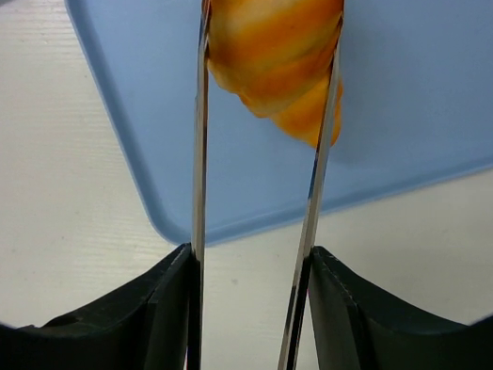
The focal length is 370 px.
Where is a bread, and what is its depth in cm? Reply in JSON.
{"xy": [276, 25], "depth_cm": 15.8}
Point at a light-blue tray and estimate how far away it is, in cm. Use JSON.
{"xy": [449, 56], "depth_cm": 24.5}
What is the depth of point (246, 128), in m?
0.268
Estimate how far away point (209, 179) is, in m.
0.280
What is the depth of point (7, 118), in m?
0.285
